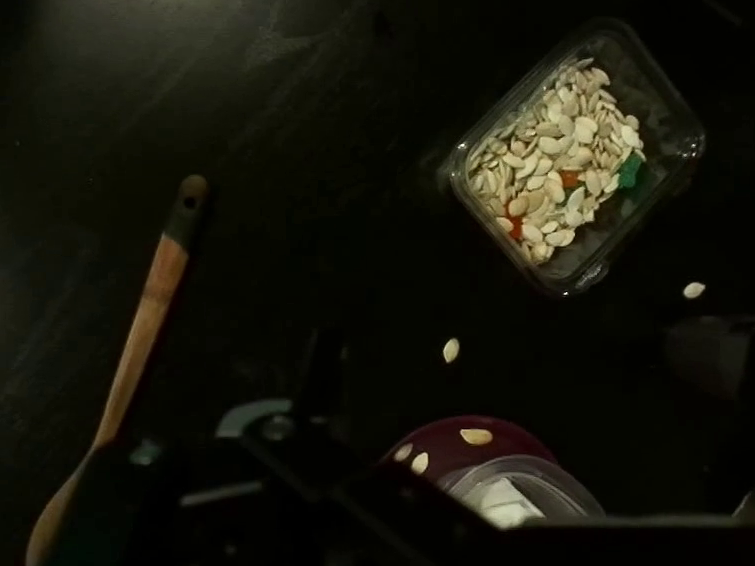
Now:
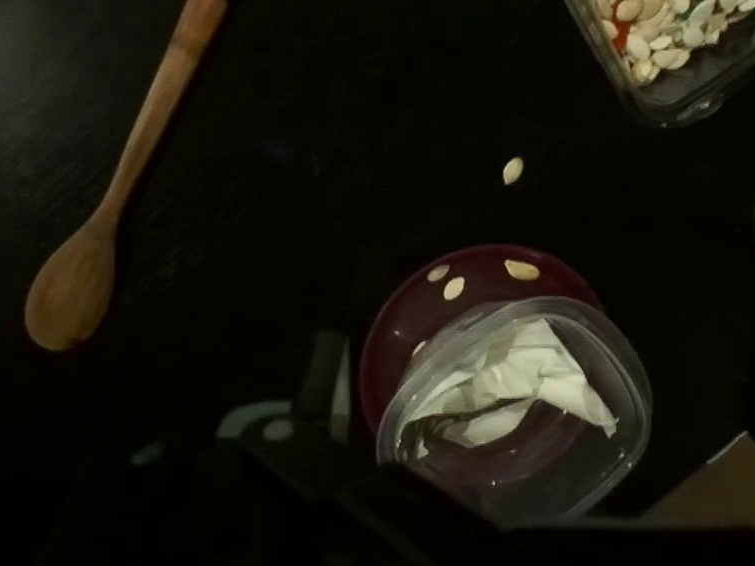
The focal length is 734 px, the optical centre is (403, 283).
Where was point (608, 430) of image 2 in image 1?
out of view
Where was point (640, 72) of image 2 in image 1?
[538, 252]
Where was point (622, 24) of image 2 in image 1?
[515, 218]
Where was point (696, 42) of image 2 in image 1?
[577, 222]
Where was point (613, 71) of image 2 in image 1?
[514, 257]
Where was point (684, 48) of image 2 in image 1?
[569, 228]
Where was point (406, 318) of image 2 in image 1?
hidden
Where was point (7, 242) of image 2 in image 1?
[5, 497]
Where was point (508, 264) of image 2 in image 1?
[463, 433]
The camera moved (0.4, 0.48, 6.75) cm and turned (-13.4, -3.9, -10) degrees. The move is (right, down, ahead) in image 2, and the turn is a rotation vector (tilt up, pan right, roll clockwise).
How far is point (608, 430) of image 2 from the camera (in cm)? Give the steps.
Match in image 1: out of view, so can't triangulate
Depth ≈ 49.5 cm
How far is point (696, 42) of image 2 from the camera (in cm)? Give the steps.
Match in image 1: (577, 222)
Lens distortion: small
Corrected for the turn = (577, 222) rotated by (13.4, 3.9, 10) degrees = (664, 79)
Parallax in y = 79 − 42 = 37 px
Pixels from centre = 79 − 283 = -204 px
Depth = (focal length × move down − pixels from centre × move ahead) ÷ parallax = (734 × 0.48 − (-204) × 6.75) ÷ 37 = (352.32 − (-1377)) ÷ 37 = 1729.32 ÷ 37 = 46.7 cm
